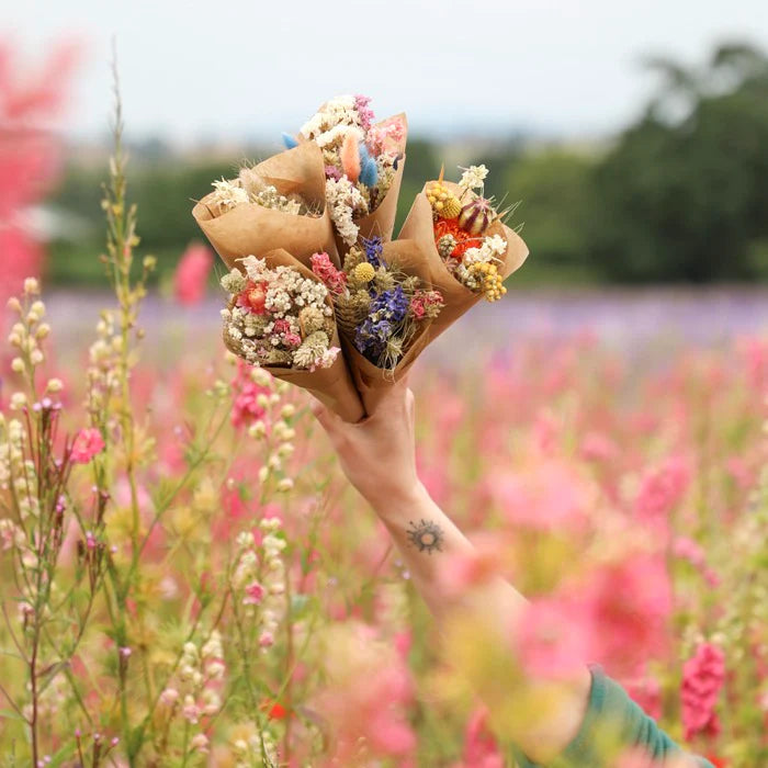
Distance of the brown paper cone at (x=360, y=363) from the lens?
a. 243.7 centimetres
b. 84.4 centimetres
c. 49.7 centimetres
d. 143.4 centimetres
d

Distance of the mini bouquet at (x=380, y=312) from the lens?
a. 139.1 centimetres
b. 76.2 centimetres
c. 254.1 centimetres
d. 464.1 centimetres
a

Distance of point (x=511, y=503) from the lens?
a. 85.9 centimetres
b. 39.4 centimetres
a

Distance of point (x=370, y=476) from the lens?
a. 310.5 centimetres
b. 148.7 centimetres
b

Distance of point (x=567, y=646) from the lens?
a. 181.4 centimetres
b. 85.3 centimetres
b

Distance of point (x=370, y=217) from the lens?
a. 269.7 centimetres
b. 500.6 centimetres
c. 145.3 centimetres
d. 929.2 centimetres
c

